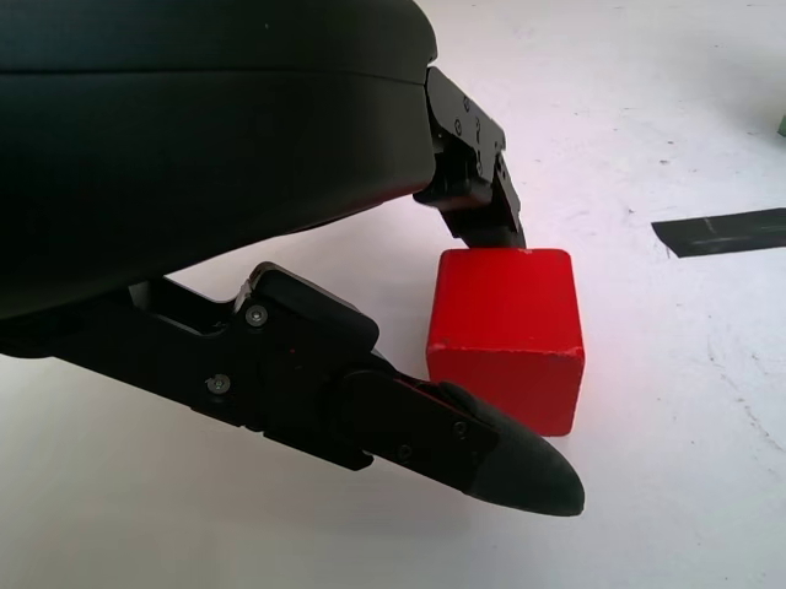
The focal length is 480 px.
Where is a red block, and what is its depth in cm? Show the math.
Position in the image: (506, 342)
Endpoints: (429, 339), (582, 343)
Size in pixels = √((582 − 429)² + (343 − 339)²) = 153 px
True size ≈ 4.3 cm
Depth = focal length × true size / size in pixels = 480 × 4.3 / 153 = 13.5 cm
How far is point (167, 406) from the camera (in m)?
0.197
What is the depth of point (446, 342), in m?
0.138
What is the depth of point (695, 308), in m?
0.197
